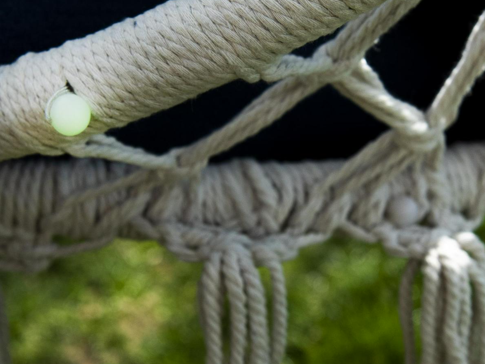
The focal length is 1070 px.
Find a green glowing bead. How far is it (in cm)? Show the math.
Location: (69, 114)
Edges: (67, 94), (73, 136)
Span in pixels = sqrt((73 - 67)^2 + (136 - 94)^2) = 42 px
True span ≈ 1.5 cm
Depth = focal length * true span / span in pixels = 1070 * 1.5 / 42 = 38.2 cm
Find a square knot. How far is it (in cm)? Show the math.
Location: (419, 136)
Edges: (396, 134), (445, 139)
Span in pixels = sqrt((445 - 396)^2 + (139 - 134)^2) = 49 px
True span ≈ 2.2 cm
Depth = focal length * true span / span in pixels = 1070 * 2.2 / 49 = 48.0 cm
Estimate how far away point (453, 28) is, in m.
0.521
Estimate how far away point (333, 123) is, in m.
0.516
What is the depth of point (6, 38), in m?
0.455
